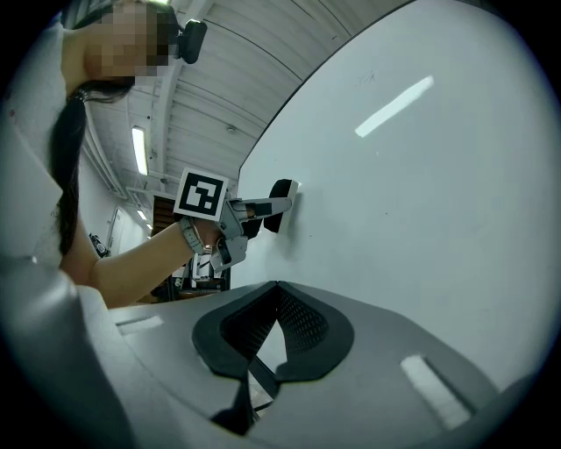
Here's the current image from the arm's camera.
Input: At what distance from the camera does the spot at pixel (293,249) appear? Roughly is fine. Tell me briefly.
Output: I'd estimate 0.26 m.
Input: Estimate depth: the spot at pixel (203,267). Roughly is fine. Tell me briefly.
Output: Looks like 3.07 m.
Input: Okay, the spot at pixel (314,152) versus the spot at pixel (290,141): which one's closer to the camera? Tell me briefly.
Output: The spot at pixel (314,152), by the look of it.
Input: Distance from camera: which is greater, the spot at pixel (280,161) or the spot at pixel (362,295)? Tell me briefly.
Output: The spot at pixel (280,161) is more distant.
